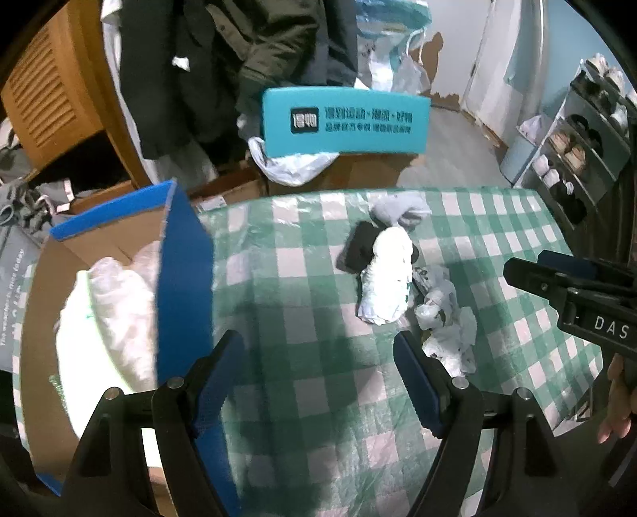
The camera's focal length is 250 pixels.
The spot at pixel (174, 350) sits 134 millimeters from the camera.
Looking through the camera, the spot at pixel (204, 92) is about 347 millimeters away.
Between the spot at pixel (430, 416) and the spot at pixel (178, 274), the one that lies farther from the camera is the spot at pixel (178, 274).
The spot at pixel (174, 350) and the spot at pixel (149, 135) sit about 467 millimeters from each other.
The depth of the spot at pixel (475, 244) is 298 millimeters.
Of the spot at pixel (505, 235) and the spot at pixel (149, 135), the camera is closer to the spot at pixel (505, 235).
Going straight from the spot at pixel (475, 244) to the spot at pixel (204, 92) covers 548 millimeters.
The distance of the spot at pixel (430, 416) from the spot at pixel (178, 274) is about 180 millimeters.
